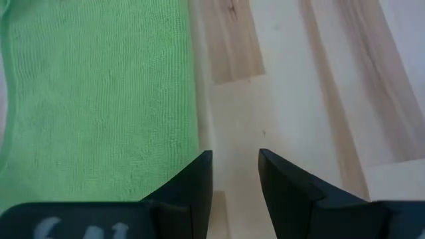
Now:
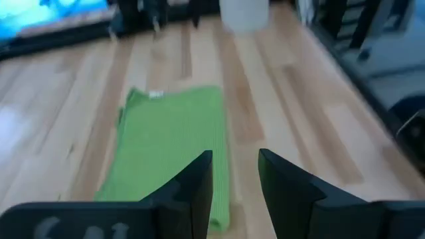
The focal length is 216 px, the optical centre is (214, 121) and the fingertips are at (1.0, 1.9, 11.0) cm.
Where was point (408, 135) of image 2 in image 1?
out of view
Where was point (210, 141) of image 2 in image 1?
[167, 76]
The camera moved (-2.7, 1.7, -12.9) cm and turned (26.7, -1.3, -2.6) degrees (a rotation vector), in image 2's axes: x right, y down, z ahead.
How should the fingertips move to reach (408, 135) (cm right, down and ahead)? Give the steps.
Same point in image 1: out of view, so can't triangulate
Estimated depth ≈ 24.1 cm
Right of the camera ≈ 22.0 cm
Down from the camera ≈ 1.5 cm
Offset = (right, down, depth) - fingertips = (22.0, 1.5, 24.1) - (1.0, 1.9, 11.0) = (21.0, -0.4, 13.1) cm
Between the fingers? no
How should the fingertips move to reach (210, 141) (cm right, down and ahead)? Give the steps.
Same point in image 1: (167, 76)
Lens distortion: small
With the camera's turn undone = (167, 76) rotated by (-26.7, 1.3, 2.6) degrees = (171, 177)
Shift in x = 171 - 210 = -39 px
Pixels from centre = 171 - 214 = -43 px
Depth = (focal length · move right - pixels from centre · move ahead) / shift = (216 · (-2.7) - (-43) · (-12.9)) / (-39) = (-583.2 - 554.7) / (-39) = -1137.9 / (-39) = 29.2 cm
Right of the camera = (x - centre x) · depth / focal length = (210 - 214) · 29.2 / 216 = -0.5 cm
Down from the camera = (y - centre y) · depth / focal length = (141 - 121) · 29.2 / 216 = 2.7 cm
Offset = (right, down, depth) - fingertips = (-0.5, 2.7, 29.2) - (1.0, 1.9, 11.0) = (-1.5, 0.8, 18.2) cm
Between the fingers? no
